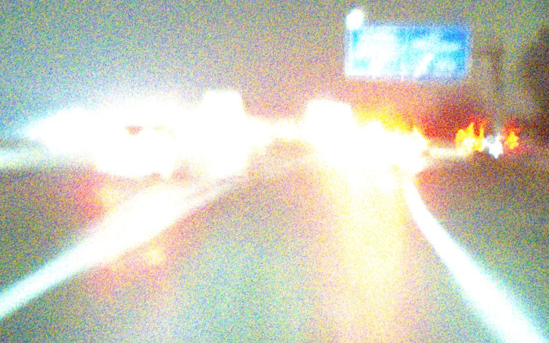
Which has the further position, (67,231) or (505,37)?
(505,37)

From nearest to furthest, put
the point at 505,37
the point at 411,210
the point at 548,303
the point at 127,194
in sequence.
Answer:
the point at 548,303 → the point at 411,210 → the point at 127,194 → the point at 505,37

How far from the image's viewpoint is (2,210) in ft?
50.4

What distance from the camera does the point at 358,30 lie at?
5459 centimetres

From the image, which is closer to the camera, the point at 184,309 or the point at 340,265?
the point at 184,309

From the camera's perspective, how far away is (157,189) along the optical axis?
2154 cm

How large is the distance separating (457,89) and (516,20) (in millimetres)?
5853

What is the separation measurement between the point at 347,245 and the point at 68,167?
12.2 metres

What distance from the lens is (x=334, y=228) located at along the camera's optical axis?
511 inches

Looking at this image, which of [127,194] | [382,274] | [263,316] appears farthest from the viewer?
[127,194]

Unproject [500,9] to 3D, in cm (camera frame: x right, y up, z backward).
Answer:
(1499, 1021, -5272)

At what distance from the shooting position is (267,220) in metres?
14.1

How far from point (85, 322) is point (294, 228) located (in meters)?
6.34

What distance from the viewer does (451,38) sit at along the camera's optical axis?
177 feet

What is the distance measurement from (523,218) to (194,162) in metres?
9.49

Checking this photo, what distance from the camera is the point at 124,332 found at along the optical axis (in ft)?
21.2

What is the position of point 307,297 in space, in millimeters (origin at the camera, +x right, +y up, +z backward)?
(314, -1128, -7700)

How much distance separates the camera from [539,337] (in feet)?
20.5

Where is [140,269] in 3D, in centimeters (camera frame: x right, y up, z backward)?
(-147, -103, -916)

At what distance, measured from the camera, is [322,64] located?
5494 centimetres

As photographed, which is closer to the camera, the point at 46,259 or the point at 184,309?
the point at 184,309

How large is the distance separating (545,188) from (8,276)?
1813 cm

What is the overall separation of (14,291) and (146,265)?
5.89 feet
